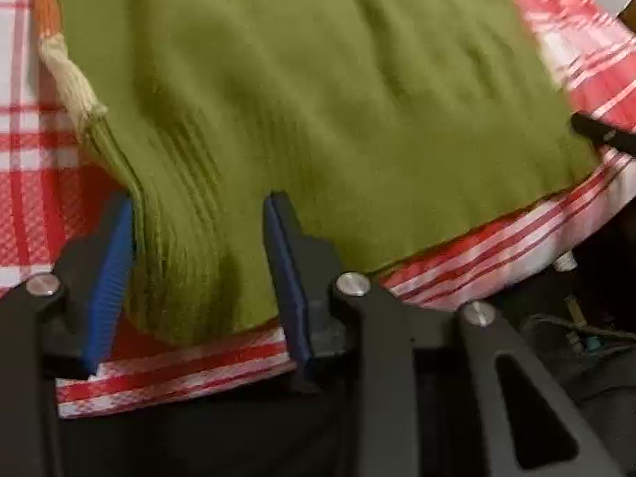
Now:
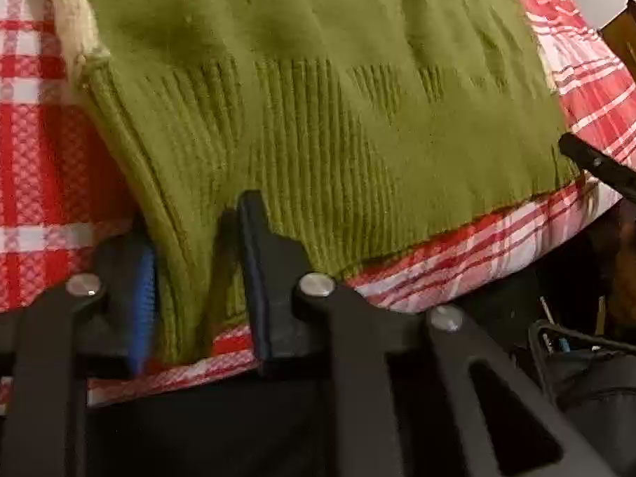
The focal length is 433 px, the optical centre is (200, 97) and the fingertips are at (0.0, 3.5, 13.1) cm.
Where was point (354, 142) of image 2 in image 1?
[324, 174]
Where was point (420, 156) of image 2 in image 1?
[398, 177]
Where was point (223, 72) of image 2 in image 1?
[195, 125]
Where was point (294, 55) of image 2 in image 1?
[257, 104]
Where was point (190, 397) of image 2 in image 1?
[193, 410]
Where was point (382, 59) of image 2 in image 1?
[350, 94]
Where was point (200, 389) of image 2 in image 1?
[200, 402]
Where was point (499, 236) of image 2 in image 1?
[509, 242]
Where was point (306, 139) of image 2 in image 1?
[276, 175]
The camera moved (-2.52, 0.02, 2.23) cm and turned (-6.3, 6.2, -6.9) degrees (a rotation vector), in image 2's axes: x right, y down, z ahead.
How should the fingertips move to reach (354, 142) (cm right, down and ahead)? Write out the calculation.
In image 1: (324, 174)
Lens distortion: small
With the camera's turn undone = (324, 174) rotated by (6.3, -6.2, 6.9) degrees = (266, 135)
Parallax in x = 266 - 354 = -88 px
Pixels from centre = 266 - 200 = 66 px
Depth = (focal length * move right - pixels from centre * move ahead) / parallax = (433 * (-2.52) - 66 * 2.23) / (-88) = (-1091.16 - 147.18) / (-88) = -1238.34 / (-88) = 14.1 cm
Right of the camera ~ 5.3 cm
Down from the camera ~ 1.5 cm
Offset = (right, down, depth) - fingertips = (5.3, 1.5, 14.1) - (0.0, 3.5, 13.1) = (5.3, -2.0, 1.0) cm
Would the fingertips close on that exact spot? no
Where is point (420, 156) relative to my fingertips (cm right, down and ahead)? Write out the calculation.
In image 1: (398, 177)
Lens distortion: significant, but it mostly cancels in the depth
With the camera's turn undone = (398, 177) rotated by (6.3, -6.2, 6.9) degrees = (334, 145)
Parallax in x = 334 - 420 = -86 px
Pixels from centre = 334 - 200 = 134 px
Depth = (focal length * move right - pixels from centre * move ahead) / parallax = (433 * (-2.52) - 134 * 2.23) / (-86) = (-1091.16 - 298.82) / (-86) = -1389.98 / (-86) = 16.2 cm
Right of the camera ~ 9.1 cm
Down from the camera ~ 2.4 cm
Offset = (right, down, depth) - fingertips = (9.1, 2.4, 16.2) - (0.0, 3.5, 13.1) = (9.1, -1.1, 3.1) cm
Would the fingertips close on that exact spot? no
